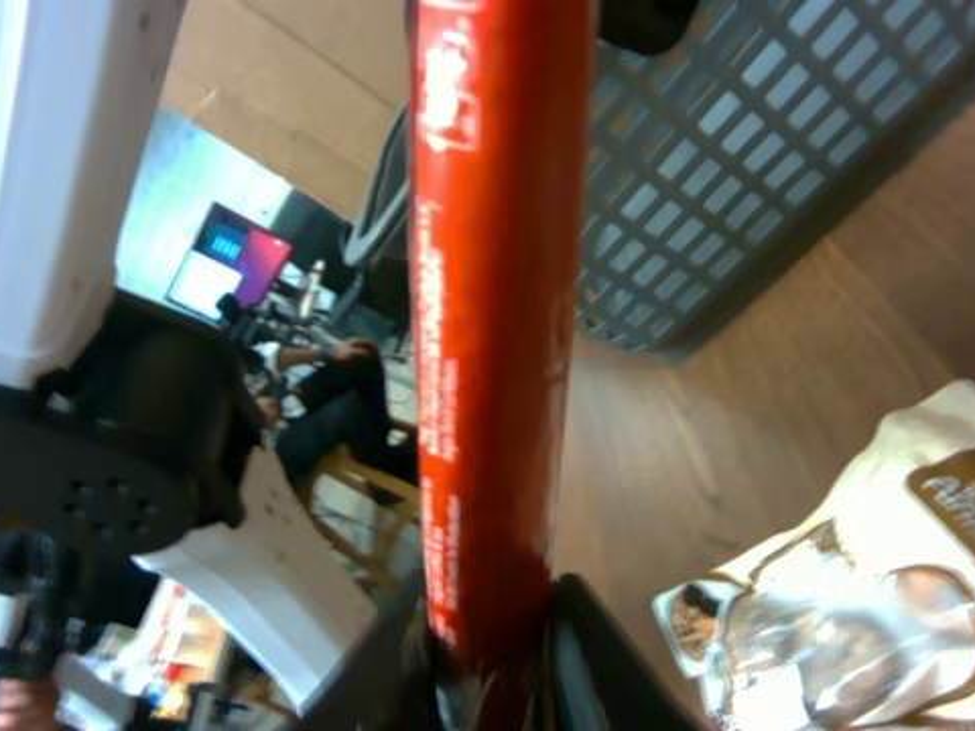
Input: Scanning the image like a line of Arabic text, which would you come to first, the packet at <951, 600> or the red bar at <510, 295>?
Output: the packet
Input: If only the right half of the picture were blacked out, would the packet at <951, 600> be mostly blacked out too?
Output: yes
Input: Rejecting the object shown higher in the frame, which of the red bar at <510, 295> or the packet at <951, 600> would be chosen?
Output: the packet
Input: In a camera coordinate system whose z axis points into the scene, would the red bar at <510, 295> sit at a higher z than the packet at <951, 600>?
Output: no
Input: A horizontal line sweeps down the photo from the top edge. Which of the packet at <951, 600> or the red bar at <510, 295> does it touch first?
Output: the red bar
